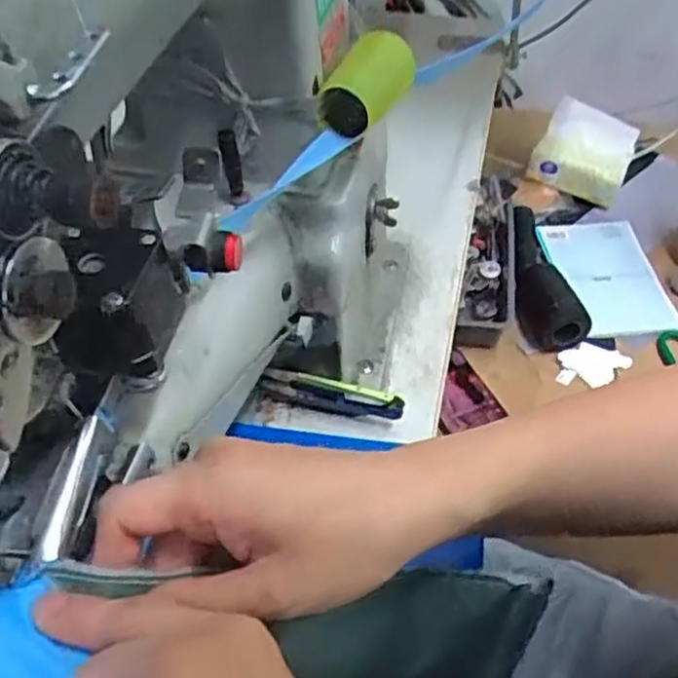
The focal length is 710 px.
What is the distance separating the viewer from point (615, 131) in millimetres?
1069

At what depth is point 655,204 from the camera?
111.3cm

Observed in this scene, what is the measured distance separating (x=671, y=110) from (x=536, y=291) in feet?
1.845

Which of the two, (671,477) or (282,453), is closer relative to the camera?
(282,453)

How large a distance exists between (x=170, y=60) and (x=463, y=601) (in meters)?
0.309

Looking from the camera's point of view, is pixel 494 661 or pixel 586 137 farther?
pixel 586 137

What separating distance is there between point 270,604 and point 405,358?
331 mm

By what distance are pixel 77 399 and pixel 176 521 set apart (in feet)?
0.239

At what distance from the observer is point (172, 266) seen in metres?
0.287

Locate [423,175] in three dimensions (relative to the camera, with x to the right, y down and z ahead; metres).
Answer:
(0.086, -0.167, 0.723)

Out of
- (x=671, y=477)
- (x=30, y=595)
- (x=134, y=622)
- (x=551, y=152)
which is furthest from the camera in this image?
(x=551, y=152)

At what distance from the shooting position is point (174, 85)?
0.385 meters

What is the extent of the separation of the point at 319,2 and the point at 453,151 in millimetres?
389

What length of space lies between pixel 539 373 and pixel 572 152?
39.7cm

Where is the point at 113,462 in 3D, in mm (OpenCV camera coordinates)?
(-101, 55, 317)

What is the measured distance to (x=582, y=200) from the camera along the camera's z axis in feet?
3.516

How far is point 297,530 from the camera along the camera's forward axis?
0.268 m

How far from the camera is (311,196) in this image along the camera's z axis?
1.435 ft

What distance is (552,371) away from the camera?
0.876m

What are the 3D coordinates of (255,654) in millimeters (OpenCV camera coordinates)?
(-25, 95, 213)

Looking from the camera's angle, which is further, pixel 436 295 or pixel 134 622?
pixel 436 295

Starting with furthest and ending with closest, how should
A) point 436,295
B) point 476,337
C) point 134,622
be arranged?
1. point 476,337
2. point 436,295
3. point 134,622

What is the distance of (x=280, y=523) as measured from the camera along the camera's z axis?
26.7 cm
